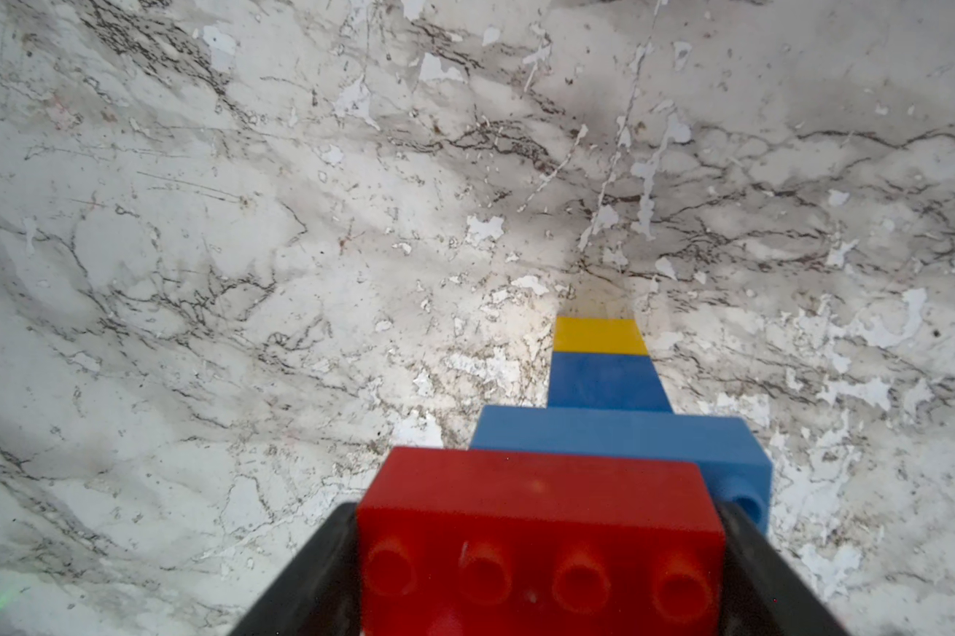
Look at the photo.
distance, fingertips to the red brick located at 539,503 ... 2.1 centimetres
